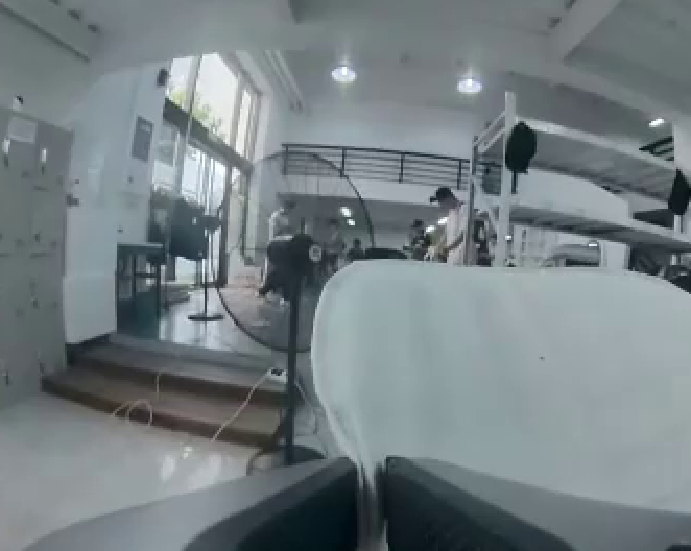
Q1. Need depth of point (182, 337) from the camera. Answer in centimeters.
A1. 294.7 centimeters

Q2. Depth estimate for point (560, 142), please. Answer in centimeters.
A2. 170.9 centimeters

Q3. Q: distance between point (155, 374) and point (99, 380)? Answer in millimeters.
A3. 509 millimeters

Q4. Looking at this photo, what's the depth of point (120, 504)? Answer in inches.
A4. 44.4 inches

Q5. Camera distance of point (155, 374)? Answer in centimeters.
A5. 222.8 centimeters

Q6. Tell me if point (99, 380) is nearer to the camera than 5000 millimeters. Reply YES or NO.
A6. YES

